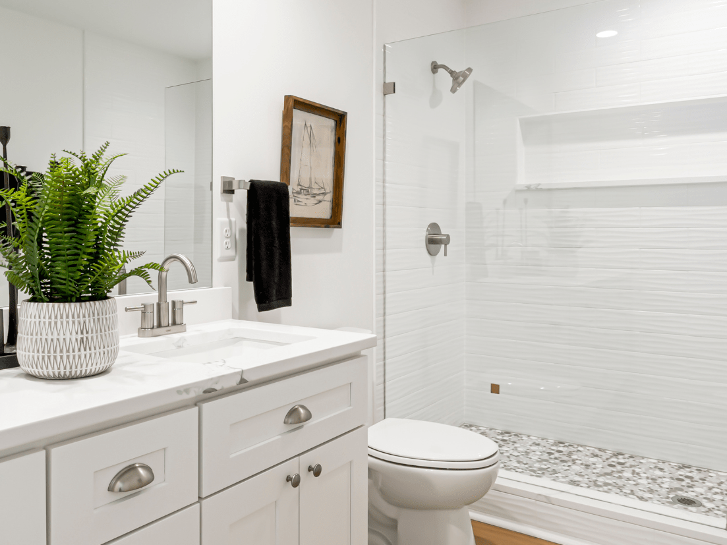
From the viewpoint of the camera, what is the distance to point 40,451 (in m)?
0.90

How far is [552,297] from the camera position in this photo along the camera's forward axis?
2.71 meters

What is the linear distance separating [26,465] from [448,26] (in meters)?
3.07

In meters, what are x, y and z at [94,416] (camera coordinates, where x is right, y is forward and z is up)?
(-0.41, 0.95, -0.22)

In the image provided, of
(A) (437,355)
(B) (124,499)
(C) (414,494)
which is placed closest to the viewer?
(B) (124,499)

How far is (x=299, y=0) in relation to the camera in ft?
7.51

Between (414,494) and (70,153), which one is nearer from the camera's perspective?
(70,153)

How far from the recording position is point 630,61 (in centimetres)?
269

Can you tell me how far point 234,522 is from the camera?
1.25 m

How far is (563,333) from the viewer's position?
8.95ft

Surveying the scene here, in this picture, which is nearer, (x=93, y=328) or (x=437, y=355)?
(x=93, y=328)

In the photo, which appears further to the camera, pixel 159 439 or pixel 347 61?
pixel 347 61

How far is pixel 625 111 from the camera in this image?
274 centimetres

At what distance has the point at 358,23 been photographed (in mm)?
2645

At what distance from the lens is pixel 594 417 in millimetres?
2749

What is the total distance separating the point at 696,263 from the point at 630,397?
607mm

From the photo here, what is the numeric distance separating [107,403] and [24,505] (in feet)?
0.58

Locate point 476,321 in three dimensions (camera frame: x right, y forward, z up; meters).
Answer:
(0.49, 2.86, -0.22)

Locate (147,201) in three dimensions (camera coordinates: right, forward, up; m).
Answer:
(-0.59, 1.70, 0.19)

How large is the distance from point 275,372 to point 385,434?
101 centimetres

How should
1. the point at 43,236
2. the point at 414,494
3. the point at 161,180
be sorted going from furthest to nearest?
the point at 414,494 → the point at 161,180 → the point at 43,236

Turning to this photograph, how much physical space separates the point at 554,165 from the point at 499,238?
0.37 metres

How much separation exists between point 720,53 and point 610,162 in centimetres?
63
